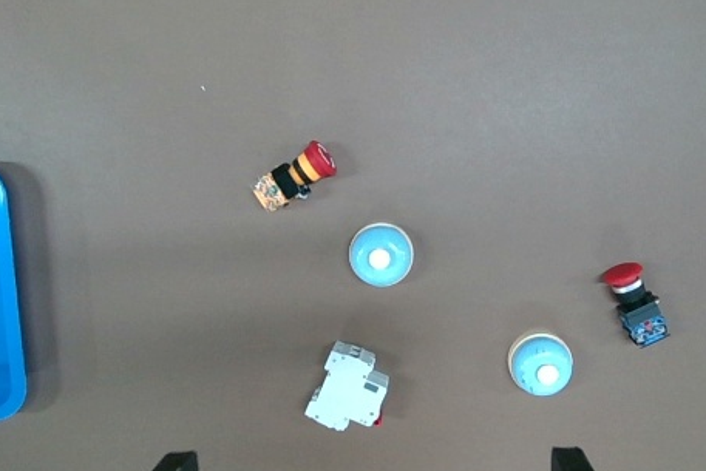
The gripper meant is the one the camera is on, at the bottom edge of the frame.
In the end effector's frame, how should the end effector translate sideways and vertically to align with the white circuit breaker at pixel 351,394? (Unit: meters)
0.05 left, 0.14 down
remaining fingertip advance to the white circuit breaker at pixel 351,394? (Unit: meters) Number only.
0.41
